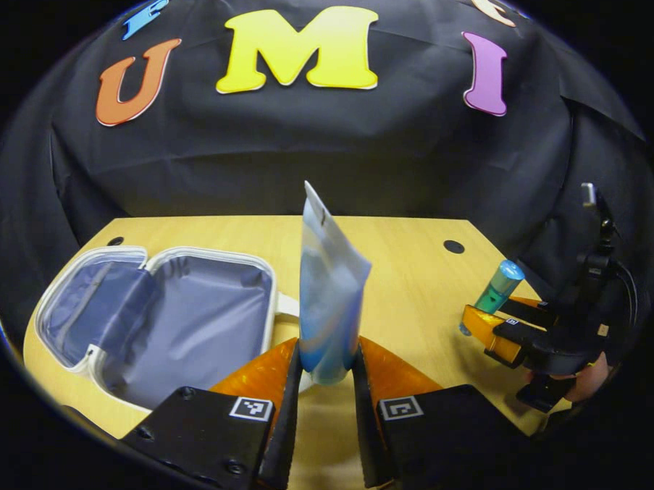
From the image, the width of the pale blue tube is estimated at 28 millimeters.
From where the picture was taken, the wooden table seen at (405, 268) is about 423 millimeters away.
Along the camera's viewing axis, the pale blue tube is 91 millimeters out.
